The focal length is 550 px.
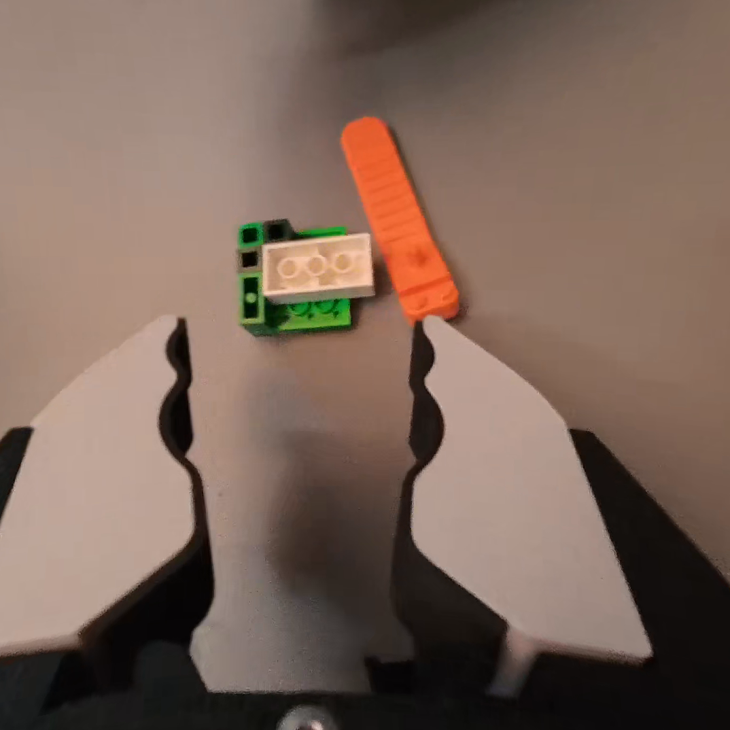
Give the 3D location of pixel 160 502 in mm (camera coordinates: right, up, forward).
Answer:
(-30, -20, 75)

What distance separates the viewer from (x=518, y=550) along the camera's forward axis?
0.075m

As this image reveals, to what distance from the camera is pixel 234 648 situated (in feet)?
0.509

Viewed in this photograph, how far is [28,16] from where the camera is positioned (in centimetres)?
20.9

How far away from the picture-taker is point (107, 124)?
19.5cm

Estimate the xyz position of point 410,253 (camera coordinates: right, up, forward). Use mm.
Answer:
(11, 33, 165)

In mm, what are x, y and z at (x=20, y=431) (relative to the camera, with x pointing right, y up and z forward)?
(-58, -11, 84)

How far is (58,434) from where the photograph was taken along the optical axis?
84 mm

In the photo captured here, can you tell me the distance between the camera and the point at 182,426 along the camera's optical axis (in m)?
0.099

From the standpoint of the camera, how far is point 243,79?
19.4 centimetres

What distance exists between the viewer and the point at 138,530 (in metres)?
0.070

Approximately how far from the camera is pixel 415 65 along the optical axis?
189 mm
